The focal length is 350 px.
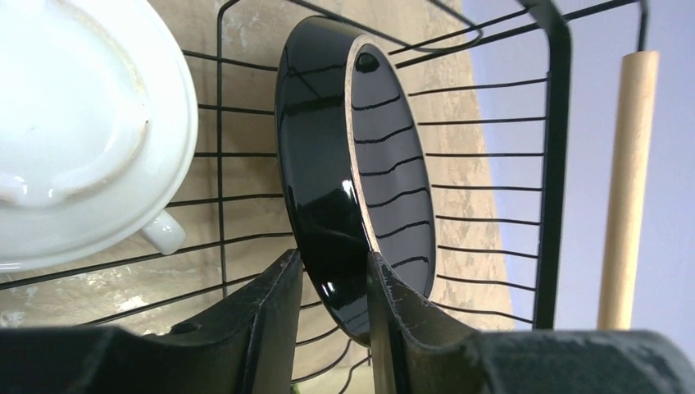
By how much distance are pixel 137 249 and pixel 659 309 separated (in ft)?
2.257

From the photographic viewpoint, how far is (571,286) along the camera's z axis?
0.598 m

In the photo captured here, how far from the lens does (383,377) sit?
8.8cm

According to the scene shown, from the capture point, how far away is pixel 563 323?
25.62 inches

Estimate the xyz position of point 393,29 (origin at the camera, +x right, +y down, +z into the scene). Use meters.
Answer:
(0.041, -0.165, 0.346)

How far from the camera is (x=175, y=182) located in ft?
0.455

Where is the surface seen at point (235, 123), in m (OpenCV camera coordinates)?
(-0.076, -0.049, 0.230)

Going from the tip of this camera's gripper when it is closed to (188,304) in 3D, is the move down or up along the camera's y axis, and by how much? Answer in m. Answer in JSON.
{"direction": "down", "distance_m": 0.040}

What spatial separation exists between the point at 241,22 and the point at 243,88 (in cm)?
4.2

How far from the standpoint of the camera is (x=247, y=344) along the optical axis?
74 mm

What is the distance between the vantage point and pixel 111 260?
0.184 m

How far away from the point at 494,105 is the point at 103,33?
0.489 metres

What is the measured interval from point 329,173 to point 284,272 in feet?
0.147

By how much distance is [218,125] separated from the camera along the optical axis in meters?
0.221

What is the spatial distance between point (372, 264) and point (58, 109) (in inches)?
4.29

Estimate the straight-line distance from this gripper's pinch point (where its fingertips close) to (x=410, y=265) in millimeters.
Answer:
113

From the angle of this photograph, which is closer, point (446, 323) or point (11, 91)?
point (446, 323)

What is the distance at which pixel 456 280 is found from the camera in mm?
493

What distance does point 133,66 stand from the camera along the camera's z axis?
12.0 cm

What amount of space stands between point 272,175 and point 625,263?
251mm

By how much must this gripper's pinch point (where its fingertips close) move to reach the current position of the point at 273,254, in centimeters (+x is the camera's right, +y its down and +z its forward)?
(-5.1, 1.7, 11.2)

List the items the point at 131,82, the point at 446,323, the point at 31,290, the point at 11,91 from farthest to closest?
the point at 31,290 → the point at 131,82 → the point at 11,91 → the point at 446,323

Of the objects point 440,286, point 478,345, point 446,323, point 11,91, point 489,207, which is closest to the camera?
point 478,345

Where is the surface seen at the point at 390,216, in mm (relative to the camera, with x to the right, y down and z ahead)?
(28, 13, 261)

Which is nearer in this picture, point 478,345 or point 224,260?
point 478,345

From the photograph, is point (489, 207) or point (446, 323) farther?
point (489, 207)

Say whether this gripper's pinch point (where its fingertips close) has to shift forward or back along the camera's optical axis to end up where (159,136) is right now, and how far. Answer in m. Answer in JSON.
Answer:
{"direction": "back", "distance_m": 0.018}
